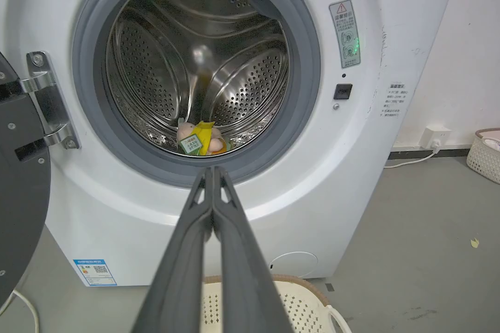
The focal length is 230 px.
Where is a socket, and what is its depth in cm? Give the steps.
Position in the image: (437, 132)
Edge pixels: (428, 149), (440, 125)
Span in pixels = √((440 − 428)² + (149 − 125)²) = 27 px
Physical span ≈ 11.7 cm
Distance from the camera = focal length × physical span ÷ span in pixels = 230 × 11.7 ÷ 27 = 99.7 cm
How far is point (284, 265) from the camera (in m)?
0.513
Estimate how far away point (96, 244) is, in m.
0.457
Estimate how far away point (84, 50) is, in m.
0.283
